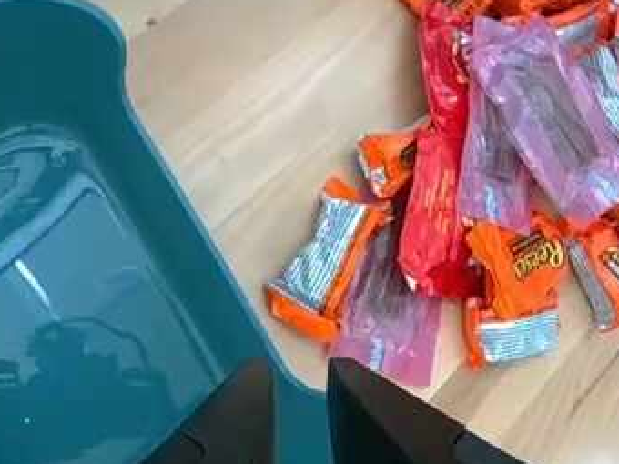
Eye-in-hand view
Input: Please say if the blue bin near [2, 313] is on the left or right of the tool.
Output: left
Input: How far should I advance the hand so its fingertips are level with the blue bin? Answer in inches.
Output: 5.2
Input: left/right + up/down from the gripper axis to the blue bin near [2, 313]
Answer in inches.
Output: 4.4 to the left, 1.7 down
